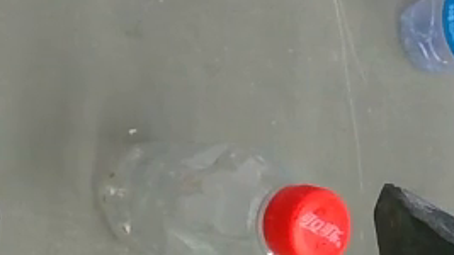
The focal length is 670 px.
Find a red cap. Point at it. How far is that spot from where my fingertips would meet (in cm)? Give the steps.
Where the fingertips would meet: pixel (183, 206), depth ≈ 14.9 cm
Red cap: pixel (308, 220), depth ≈ 23.6 cm
Ahead = object depth − fingertip depth = 23.6 − 14.9 = 8.7 cm
Right of the fingertips ≈ 4.5 cm
Down from the fingertips ≈ 1.6 cm
Total distance = √(ahead² + right² + down²) = √(8.7² + 4.5² + 1.6²) = 9.9 cm
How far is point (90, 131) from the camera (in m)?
0.37
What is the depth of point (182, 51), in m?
0.40
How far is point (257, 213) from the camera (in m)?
0.25
